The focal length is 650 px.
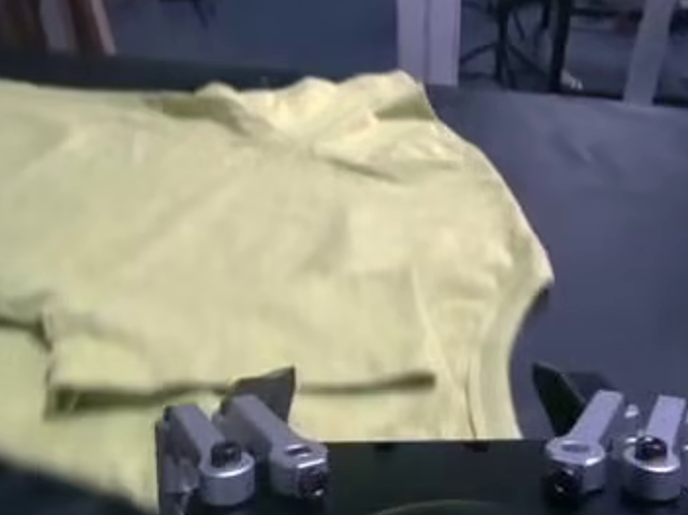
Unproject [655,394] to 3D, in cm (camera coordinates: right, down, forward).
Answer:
(13.9, 6.1, 28.0)

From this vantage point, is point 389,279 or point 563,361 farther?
point 389,279

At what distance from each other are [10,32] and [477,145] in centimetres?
115.1

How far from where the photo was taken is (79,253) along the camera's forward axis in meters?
0.377

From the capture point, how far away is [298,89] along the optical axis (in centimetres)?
54.4

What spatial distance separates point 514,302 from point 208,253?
17.2 cm

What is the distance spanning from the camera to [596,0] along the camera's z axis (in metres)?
3.183

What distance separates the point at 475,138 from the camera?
18.71 inches

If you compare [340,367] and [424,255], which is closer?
[340,367]

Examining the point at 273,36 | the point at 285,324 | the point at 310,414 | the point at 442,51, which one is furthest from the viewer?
the point at 273,36

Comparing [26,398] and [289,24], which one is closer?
[26,398]

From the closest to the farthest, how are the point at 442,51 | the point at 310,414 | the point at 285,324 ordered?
the point at 310,414
the point at 285,324
the point at 442,51

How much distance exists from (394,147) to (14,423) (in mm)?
289

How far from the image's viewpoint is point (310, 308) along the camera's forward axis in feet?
1.088

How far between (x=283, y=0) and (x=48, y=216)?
3.448 m

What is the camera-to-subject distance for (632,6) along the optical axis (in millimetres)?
3156

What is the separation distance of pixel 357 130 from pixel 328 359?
0.772 feet

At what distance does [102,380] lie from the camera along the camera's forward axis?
28.9 cm

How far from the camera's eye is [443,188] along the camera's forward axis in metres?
0.415

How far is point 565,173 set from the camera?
43.2 cm

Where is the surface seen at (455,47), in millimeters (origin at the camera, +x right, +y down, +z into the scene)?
(210, -392, 1181)

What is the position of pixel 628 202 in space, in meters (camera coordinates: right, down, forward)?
(0.182, -0.035, 0.400)

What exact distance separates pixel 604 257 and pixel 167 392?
0.242 meters
